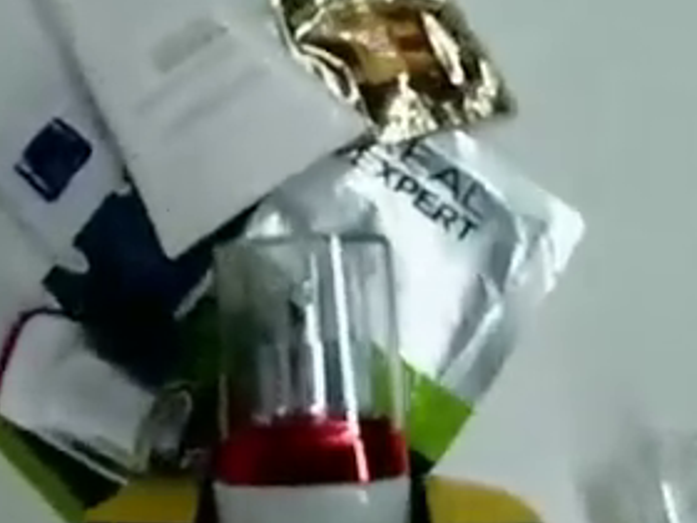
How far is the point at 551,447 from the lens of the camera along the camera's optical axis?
0.131 meters

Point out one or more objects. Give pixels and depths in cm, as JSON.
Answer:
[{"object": "dark blue sachet", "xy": [118, 252], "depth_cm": 13.5}, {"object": "green packet", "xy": [43, 464], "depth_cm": 12.1}]

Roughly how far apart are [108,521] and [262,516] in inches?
1.16

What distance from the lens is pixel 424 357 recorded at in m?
0.133

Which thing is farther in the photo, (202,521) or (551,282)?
(551,282)

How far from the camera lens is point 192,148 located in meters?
0.128

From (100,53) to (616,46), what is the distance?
17.7 cm

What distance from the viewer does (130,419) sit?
10.4cm

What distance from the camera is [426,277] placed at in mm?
138

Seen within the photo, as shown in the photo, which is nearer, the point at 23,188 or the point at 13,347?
the point at 13,347

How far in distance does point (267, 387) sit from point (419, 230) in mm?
66

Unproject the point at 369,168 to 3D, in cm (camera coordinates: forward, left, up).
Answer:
(14.4, -0.6, 2.6)

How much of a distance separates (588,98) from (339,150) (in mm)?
89

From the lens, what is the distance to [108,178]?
0.141 metres

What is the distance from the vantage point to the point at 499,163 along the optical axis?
0.485 feet

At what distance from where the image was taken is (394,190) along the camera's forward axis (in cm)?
14.4

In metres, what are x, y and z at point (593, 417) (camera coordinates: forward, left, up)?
(0.133, -0.070, -0.045)
